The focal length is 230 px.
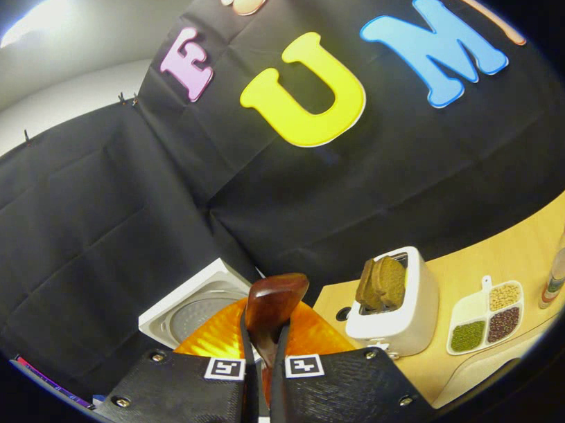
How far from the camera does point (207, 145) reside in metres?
0.70

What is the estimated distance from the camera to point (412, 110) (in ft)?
1.30

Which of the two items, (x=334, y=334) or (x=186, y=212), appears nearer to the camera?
(x=334, y=334)

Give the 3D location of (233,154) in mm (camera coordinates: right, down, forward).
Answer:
(-156, -206, 680)

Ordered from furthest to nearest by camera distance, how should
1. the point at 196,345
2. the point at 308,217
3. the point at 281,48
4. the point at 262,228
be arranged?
the point at 262,228, the point at 308,217, the point at 281,48, the point at 196,345

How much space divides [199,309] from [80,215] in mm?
875

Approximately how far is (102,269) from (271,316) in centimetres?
100.9

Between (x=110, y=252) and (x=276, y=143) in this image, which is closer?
(x=276, y=143)

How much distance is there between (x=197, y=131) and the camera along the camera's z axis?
68.6 centimetres

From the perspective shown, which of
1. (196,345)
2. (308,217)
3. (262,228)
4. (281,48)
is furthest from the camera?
(262,228)

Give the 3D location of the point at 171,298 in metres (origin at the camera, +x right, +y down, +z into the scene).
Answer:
(-0.177, 0.166, 0.307)

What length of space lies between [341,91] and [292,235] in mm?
515

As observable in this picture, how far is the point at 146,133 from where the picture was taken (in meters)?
0.72

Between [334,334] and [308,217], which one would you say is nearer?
[334,334]

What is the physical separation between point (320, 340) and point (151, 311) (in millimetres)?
355

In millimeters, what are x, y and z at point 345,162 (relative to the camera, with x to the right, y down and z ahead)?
(164, -141, 544)

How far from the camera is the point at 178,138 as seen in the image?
0.72 meters

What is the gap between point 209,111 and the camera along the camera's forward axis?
25.12 inches

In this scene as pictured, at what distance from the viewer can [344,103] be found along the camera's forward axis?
46.5cm

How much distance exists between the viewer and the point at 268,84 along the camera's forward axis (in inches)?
20.30

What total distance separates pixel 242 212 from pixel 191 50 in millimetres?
709

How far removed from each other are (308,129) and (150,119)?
25.91 inches

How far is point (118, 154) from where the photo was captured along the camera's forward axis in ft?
2.36
